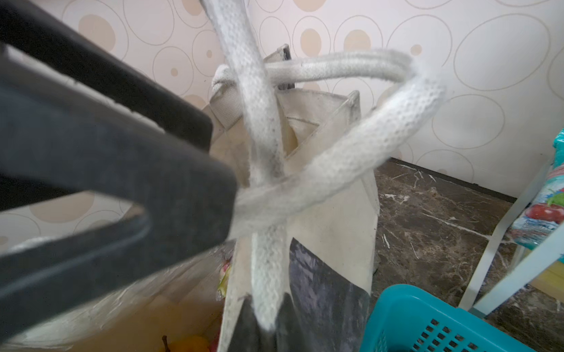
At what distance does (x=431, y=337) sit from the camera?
25.6cm

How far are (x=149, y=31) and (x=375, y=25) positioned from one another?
1.524 ft

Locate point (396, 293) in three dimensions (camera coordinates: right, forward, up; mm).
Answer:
(123, 252, -119)

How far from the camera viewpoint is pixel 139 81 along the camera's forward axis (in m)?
0.068

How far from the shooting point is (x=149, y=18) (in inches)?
18.32

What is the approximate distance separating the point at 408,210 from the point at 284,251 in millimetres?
434

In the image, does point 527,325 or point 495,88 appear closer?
point 527,325

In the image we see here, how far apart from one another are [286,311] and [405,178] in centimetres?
49.5

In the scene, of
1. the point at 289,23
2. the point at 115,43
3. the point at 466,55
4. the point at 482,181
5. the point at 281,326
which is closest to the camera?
the point at 281,326

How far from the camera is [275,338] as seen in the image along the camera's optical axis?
0.235ft

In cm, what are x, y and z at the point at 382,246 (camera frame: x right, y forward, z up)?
(17.1, 40.2, -11.4)

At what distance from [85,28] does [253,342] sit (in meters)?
0.561

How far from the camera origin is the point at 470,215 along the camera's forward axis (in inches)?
16.65

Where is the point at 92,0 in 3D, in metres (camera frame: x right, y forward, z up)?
(-0.341, 0.386, 0.295)

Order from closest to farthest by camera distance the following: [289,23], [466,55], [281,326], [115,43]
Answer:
1. [281,326]
2. [466,55]
3. [115,43]
4. [289,23]

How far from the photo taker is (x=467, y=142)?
1.524 ft

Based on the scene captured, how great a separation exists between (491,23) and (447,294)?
0.377 meters

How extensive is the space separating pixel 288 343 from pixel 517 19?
491mm

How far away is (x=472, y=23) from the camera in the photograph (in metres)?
0.366

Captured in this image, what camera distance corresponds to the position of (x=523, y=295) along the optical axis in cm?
33.3

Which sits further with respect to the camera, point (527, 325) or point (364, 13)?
point (364, 13)

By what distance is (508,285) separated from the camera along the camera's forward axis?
0.215 m

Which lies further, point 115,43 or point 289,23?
point 289,23
